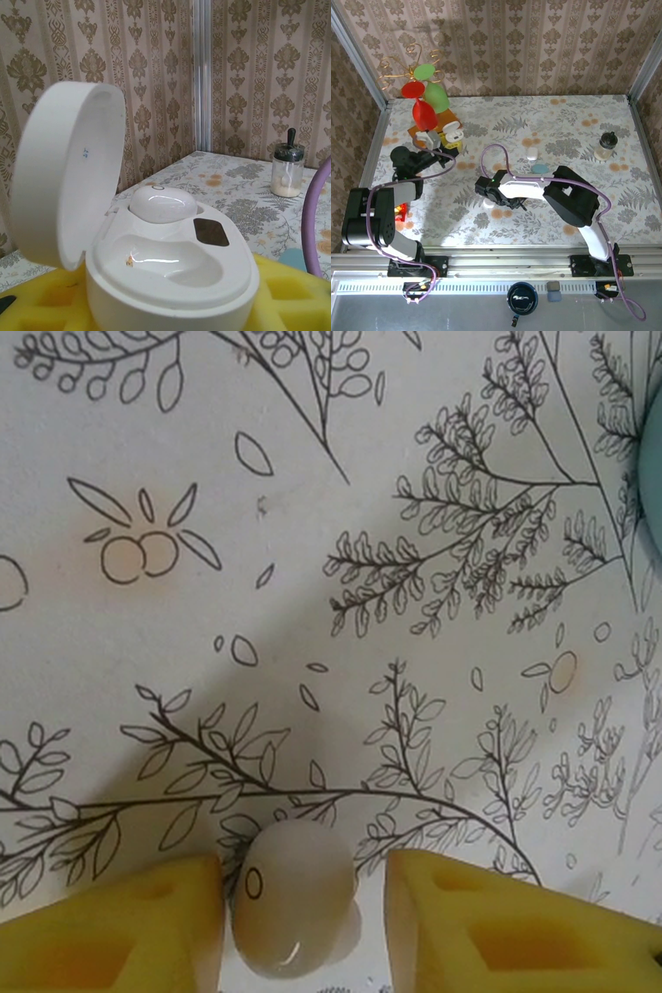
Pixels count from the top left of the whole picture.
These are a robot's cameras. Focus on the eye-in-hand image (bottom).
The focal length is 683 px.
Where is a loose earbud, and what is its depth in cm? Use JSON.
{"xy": [294, 889], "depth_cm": 8.7}
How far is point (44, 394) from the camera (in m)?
0.06
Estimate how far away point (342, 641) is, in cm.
9.4
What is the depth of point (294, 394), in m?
0.08
